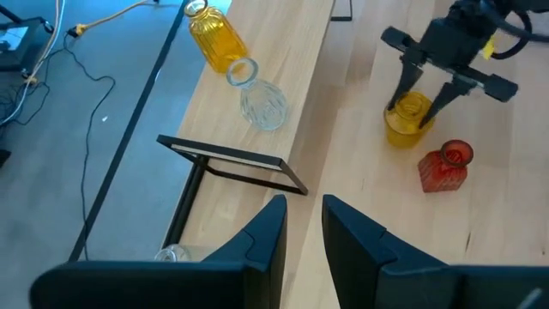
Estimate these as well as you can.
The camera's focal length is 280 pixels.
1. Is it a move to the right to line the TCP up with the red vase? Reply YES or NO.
YES.
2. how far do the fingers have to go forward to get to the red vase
258mm.
